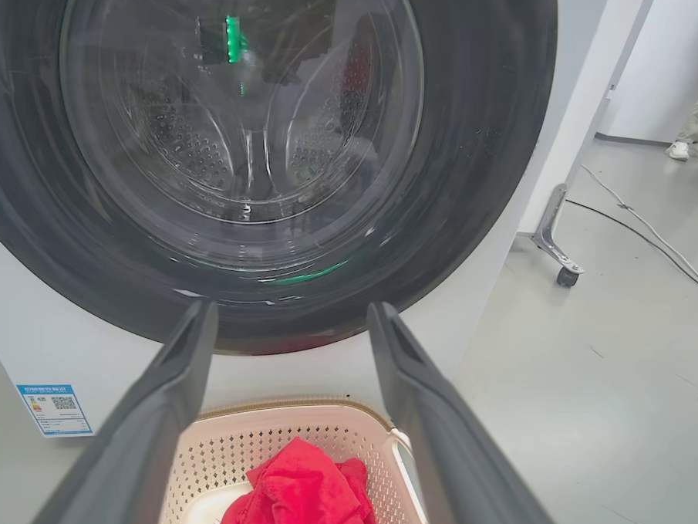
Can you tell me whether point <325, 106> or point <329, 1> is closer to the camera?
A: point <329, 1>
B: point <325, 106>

A

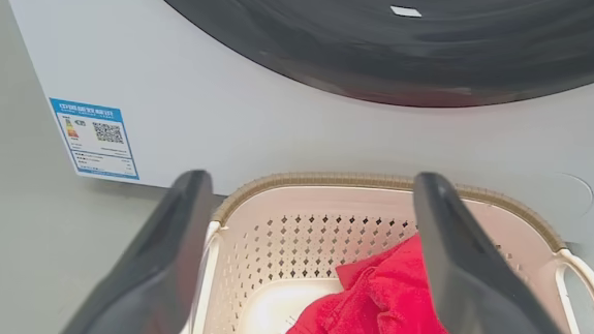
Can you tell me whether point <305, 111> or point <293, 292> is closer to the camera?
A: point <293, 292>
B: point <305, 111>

B

